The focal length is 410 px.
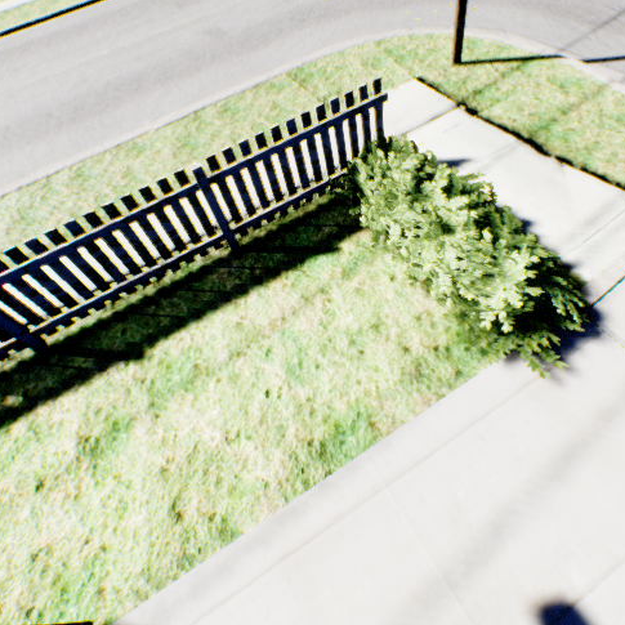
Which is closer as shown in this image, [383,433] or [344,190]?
[383,433]

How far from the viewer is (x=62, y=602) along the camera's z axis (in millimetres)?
3526

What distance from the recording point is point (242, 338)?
454cm

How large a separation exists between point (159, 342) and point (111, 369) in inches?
22.0

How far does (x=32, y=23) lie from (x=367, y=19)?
34.2 feet

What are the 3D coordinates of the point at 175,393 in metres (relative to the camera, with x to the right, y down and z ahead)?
(-1.38, 0.80, 4.33)

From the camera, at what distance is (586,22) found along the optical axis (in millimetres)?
6830

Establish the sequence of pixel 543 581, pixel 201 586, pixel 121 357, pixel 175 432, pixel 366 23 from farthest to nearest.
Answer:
1. pixel 366 23
2. pixel 121 357
3. pixel 175 432
4. pixel 201 586
5. pixel 543 581

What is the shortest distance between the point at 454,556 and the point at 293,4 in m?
11.3

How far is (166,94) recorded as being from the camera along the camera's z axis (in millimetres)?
7974

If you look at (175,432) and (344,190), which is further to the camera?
(344,190)

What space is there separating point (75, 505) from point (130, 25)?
1180 centimetres

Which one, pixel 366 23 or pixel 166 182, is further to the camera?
pixel 366 23

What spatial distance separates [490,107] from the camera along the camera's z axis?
5.82 m

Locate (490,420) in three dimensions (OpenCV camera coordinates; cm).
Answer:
(154, 92, 363)

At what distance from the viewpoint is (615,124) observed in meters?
5.17

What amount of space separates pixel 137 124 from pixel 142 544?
6.95 m

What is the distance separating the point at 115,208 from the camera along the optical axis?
4.19 m

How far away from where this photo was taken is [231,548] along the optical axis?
3494 millimetres

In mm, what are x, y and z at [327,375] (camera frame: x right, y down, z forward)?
(156, 601, 4130)

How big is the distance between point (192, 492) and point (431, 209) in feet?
11.7

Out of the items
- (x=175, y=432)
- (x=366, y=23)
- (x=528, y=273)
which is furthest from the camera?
(x=366, y=23)

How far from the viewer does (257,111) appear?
685 cm
